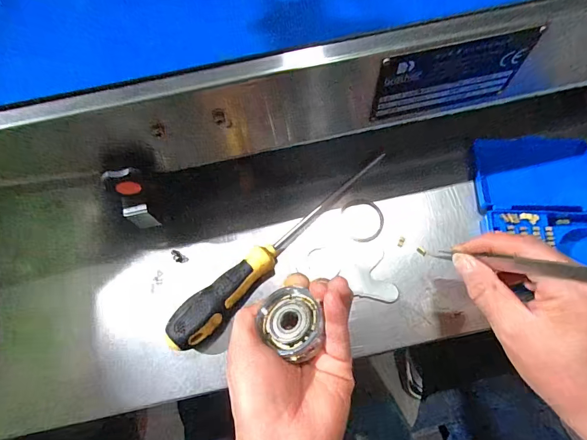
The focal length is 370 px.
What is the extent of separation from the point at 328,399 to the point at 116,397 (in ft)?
0.61

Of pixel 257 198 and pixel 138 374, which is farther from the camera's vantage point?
pixel 257 198

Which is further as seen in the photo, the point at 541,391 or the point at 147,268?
the point at 147,268

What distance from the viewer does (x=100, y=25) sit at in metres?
0.34

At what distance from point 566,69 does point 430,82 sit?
0.605ft

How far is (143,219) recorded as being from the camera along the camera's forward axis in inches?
12.15

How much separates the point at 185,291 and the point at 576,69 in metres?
0.42

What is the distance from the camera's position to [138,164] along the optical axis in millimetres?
336

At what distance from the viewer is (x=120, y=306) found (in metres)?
0.32

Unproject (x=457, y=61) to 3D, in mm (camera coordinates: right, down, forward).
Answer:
(113, -109, 255)

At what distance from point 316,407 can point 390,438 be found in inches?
10.72

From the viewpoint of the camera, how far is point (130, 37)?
0.36 meters

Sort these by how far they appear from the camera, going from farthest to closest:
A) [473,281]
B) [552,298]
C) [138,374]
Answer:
1. [138,374]
2. [473,281]
3. [552,298]

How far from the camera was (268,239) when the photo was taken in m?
0.35

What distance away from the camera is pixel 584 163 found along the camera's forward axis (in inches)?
13.49

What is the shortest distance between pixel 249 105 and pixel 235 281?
18.6 centimetres

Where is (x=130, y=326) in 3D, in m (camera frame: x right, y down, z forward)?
(-0.138, 0.091, 0.315)

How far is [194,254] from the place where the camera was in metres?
0.34

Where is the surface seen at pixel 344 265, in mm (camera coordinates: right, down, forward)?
(45, 41, 332)

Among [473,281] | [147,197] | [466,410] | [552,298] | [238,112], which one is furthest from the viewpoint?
[466,410]

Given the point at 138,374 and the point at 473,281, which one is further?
the point at 138,374

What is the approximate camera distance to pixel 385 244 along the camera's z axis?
0.34 m

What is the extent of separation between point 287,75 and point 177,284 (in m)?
0.24
